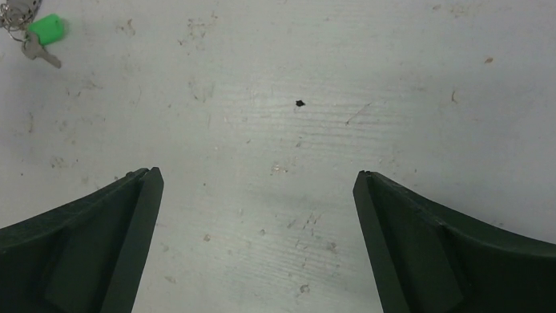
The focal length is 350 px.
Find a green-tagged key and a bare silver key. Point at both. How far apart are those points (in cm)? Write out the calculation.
Green-tagged key: at (48, 26), depth ≈ 31.6 cm
Bare silver key: at (34, 50), depth ≈ 32.8 cm
Difference across the image ≈ 2.9 cm
Depth difference = 32.8 - 31.6 = 1.2 cm
Total distance = sqrt(difference across the image^2 + depth difference^2) = sqrt(2.9^2 + 1.2^2) = 3.1 cm
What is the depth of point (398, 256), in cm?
10.2
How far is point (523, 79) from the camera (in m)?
0.20
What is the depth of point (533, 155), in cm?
19.7
